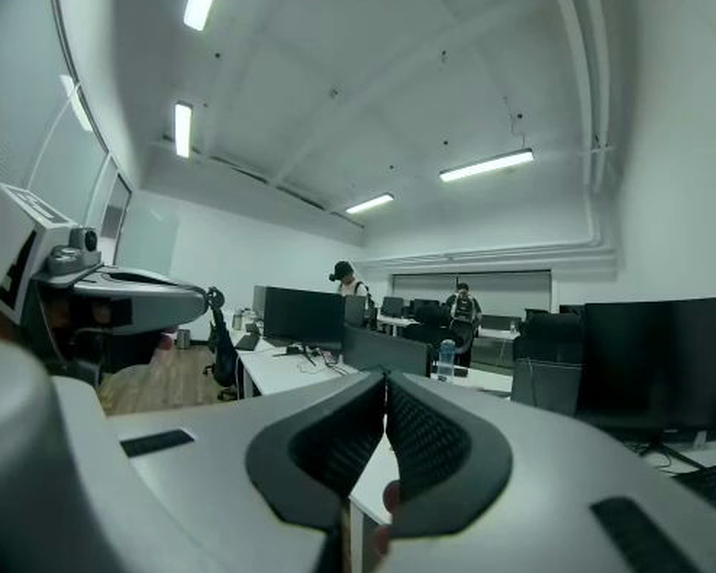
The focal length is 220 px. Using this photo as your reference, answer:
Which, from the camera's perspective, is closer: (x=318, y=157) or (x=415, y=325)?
(x=415, y=325)

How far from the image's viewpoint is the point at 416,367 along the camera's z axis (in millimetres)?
999

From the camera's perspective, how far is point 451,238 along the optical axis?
3.867 meters

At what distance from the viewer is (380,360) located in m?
1.189

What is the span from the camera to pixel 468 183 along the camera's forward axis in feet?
10.895

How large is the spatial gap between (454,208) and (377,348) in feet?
12.047

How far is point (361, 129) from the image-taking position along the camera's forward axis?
270.5 centimetres

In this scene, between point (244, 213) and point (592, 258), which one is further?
point (244, 213)

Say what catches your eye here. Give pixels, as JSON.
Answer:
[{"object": "dark monitor", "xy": [673, 357]}]

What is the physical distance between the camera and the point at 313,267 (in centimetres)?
510.8

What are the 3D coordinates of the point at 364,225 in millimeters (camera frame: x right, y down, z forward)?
(163, -1744, 6122)

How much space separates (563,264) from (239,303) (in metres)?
5.715

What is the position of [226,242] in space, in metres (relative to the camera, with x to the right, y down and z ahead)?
(-2.523, -0.779, 3.909)

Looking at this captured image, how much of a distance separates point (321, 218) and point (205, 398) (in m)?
4.411

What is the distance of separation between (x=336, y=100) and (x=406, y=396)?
3141mm

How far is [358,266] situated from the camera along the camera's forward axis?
594.1 cm

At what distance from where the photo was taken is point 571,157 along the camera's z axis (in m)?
1.895

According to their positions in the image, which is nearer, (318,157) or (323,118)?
(323,118)
